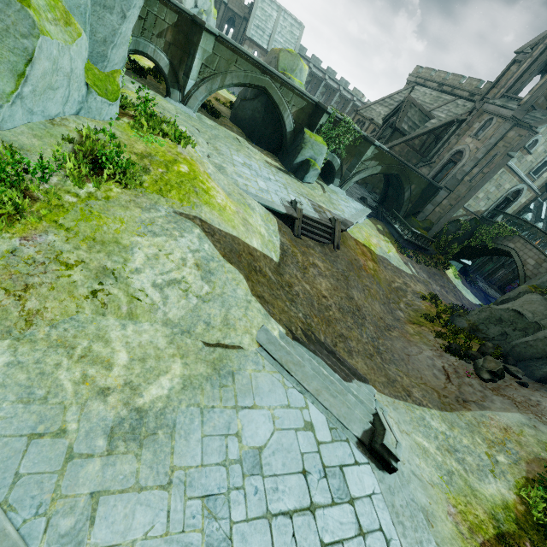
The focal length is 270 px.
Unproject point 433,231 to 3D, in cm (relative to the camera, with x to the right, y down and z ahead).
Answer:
(1649, -435, 2814)

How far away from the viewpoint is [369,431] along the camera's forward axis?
6.58 metres

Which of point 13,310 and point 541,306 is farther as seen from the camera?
point 541,306

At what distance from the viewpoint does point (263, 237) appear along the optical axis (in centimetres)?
1178

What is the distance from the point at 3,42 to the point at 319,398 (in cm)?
1038

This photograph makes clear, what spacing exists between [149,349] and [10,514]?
2622mm

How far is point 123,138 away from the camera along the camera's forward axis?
8.76 meters

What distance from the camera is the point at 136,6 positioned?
8297mm

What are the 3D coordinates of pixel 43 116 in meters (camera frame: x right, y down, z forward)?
(-6.04, -4.11, 7.17)

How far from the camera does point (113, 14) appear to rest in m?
8.10

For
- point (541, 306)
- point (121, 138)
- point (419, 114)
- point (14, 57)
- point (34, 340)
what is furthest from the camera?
point (419, 114)

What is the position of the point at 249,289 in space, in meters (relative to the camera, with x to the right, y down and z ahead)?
(-0.69, 0.47, 8.06)

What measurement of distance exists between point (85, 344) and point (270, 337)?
158 inches

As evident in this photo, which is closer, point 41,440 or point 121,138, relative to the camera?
point 41,440

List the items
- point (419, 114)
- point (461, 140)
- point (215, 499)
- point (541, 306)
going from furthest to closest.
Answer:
point (419, 114), point (461, 140), point (541, 306), point (215, 499)

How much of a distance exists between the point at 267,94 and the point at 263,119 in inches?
83.7

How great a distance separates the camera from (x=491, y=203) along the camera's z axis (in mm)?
27203

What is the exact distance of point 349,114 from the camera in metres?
56.5

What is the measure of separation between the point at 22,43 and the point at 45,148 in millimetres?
2069

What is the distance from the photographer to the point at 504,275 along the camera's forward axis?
1537 inches

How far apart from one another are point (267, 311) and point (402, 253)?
20.8m

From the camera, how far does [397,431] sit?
8.13m

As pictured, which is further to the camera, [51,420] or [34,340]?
[34,340]
